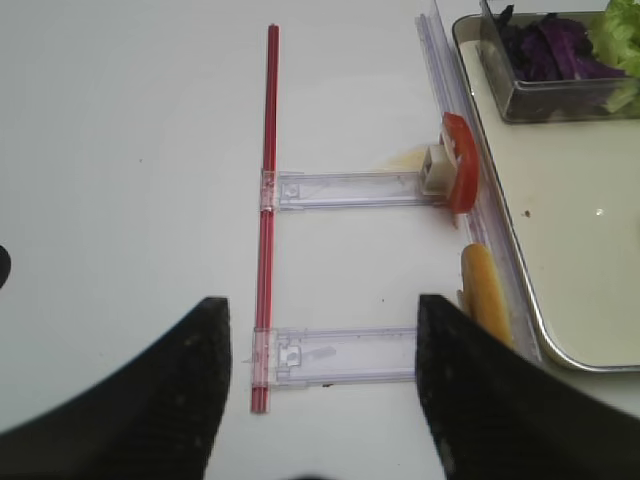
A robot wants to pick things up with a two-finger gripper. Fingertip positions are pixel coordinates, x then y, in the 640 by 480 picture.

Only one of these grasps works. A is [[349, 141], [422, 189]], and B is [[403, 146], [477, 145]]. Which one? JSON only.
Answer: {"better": "B", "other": "misses"}

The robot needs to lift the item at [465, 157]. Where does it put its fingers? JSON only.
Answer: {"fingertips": [[401, 167], [492, 170]]}

